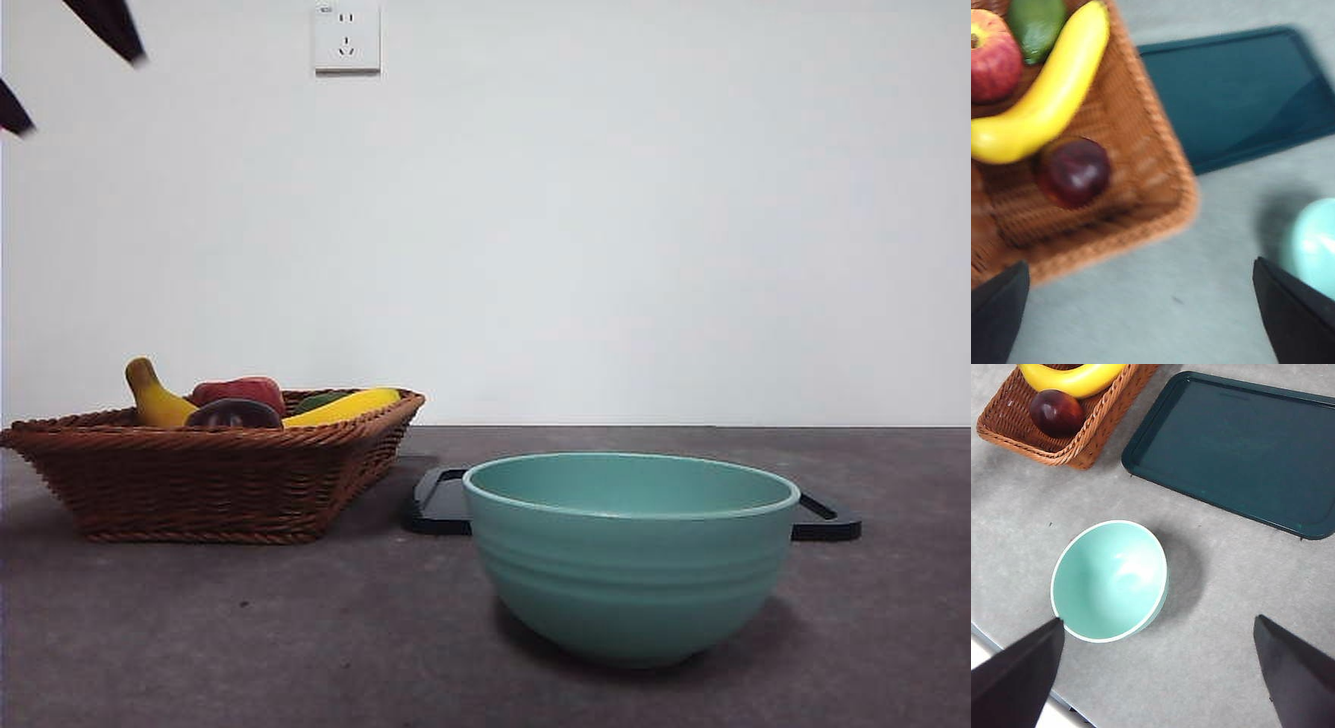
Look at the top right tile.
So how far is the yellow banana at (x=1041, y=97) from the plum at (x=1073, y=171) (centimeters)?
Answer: 7.8 centimetres
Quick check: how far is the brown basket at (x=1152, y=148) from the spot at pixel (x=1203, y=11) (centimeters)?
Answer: 24.0 centimetres
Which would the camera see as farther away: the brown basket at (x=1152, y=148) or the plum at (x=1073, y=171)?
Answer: the brown basket
